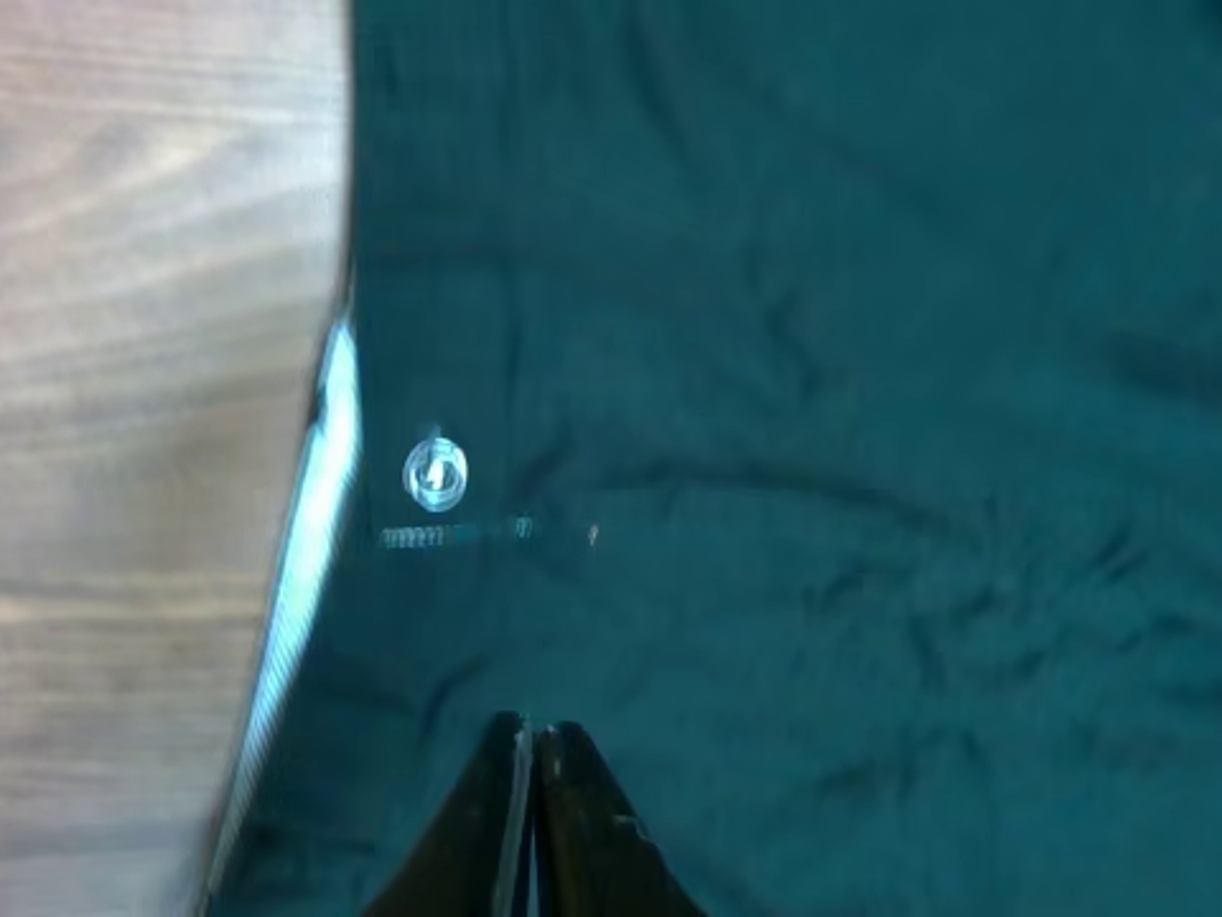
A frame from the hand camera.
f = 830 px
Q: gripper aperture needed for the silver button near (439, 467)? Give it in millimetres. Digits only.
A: 20
